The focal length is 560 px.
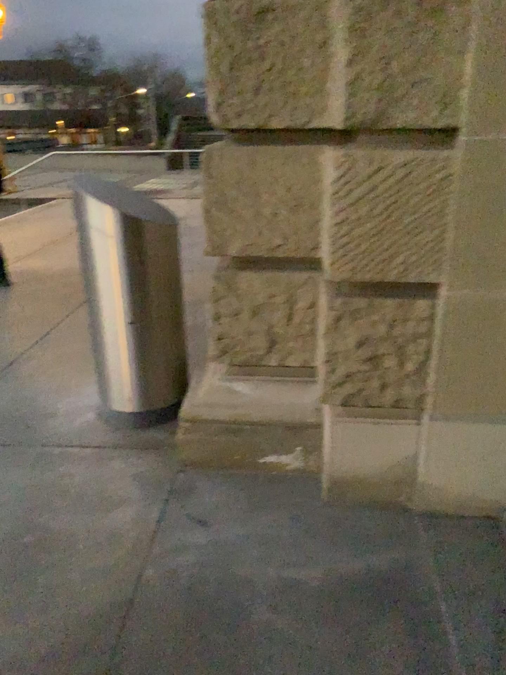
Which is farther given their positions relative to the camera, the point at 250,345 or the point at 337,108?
the point at 250,345

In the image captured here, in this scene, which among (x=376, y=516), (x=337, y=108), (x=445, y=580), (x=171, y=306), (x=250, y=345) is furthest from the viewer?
(x=171, y=306)

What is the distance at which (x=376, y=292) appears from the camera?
6.78 ft

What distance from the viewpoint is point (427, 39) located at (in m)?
1.74

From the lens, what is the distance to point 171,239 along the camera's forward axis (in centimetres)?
279

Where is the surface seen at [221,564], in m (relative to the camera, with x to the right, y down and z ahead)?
(-0.11, 0.86, 2.06)

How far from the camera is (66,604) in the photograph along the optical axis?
6.23 feet

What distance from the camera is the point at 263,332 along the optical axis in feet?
8.19

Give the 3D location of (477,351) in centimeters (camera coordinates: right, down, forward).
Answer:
(82, 8, 204)

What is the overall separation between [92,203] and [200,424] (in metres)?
1.16

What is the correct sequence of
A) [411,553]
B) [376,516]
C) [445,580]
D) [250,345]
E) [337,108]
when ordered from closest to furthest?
1. [337,108]
2. [445,580]
3. [411,553]
4. [376,516]
5. [250,345]

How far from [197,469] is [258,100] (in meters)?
1.62

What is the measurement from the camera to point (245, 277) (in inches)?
94.9

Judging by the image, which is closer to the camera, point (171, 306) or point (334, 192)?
point (334, 192)

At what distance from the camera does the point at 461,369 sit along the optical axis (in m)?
2.07

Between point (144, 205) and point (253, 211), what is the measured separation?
77cm

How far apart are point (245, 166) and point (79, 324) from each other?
2.68m

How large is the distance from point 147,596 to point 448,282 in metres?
1.51

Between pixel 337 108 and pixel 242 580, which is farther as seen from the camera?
pixel 242 580

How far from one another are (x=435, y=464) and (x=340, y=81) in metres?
1.46

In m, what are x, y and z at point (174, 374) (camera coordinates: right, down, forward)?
(-0.42, 0.24, 3.02)

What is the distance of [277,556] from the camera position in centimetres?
210

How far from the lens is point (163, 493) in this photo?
8.04ft
